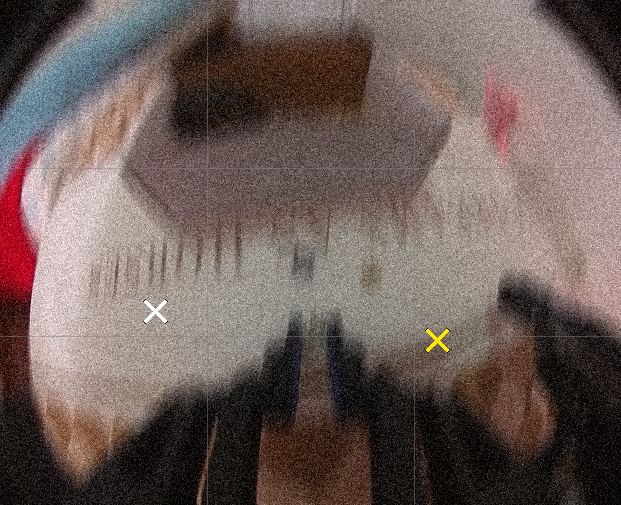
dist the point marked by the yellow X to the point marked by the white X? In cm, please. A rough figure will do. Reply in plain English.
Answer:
The distance of the point marked by the yellow X from the point marked by the white X is about 18 centimeters.
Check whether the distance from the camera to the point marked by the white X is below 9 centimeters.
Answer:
No.
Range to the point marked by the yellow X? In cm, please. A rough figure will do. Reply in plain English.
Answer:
The range from the camera to the point marked by the yellow X is 13 centimeters.
